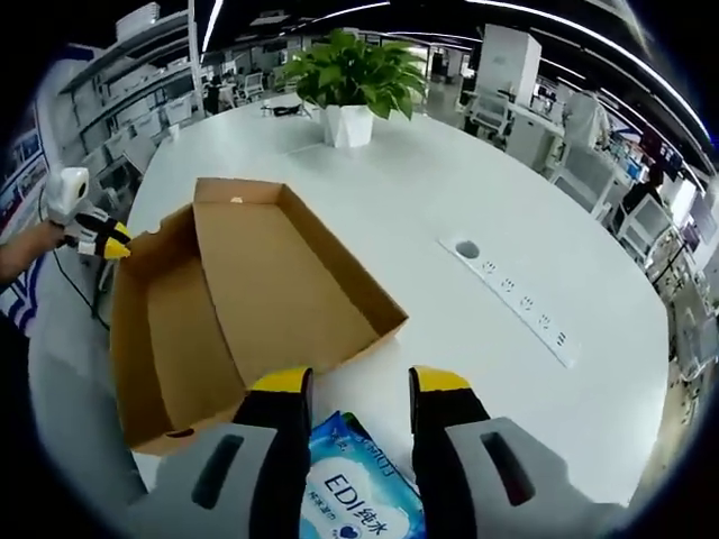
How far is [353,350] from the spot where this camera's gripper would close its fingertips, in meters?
0.092

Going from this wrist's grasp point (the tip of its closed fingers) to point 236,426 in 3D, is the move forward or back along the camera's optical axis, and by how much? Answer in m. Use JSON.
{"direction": "back", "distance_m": 0.075}

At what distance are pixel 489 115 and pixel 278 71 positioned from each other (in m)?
5.117

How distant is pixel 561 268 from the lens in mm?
332

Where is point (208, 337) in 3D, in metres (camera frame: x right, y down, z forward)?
(-0.192, 0.091, 0.244)

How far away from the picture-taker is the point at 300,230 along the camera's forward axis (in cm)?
34.1

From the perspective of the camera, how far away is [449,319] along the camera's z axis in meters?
0.275

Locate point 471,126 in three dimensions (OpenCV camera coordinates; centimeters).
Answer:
(156.1, -197.2, 266.6)

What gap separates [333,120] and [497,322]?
0.568m

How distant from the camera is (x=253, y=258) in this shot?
25.3 cm

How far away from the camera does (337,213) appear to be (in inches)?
15.74

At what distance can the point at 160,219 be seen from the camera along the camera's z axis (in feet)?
1.317

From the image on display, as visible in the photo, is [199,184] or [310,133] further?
[310,133]

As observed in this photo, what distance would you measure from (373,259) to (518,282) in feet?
0.765

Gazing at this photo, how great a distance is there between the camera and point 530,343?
0.812 ft

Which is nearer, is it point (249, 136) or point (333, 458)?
point (333, 458)

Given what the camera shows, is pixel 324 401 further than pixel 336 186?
No

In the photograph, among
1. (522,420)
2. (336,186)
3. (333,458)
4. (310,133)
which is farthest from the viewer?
(310,133)

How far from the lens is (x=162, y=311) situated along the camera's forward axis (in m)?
0.258

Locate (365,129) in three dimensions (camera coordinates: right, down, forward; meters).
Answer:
(0.013, -0.368, 0.566)

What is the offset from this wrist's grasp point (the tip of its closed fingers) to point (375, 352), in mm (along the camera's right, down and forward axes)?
(5, 40, 122)

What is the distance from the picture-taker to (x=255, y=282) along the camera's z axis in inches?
8.91

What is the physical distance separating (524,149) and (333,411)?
10.124ft

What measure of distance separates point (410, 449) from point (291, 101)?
144.4cm

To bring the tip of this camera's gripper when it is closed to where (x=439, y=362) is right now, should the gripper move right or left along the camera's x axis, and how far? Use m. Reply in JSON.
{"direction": "right", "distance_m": 0.078}

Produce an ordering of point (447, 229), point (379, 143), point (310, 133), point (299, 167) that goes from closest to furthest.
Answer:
point (447, 229) < point (299, 167) < point (379, 143) < point (310, 133)

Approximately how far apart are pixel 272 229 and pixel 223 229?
0.247 feet
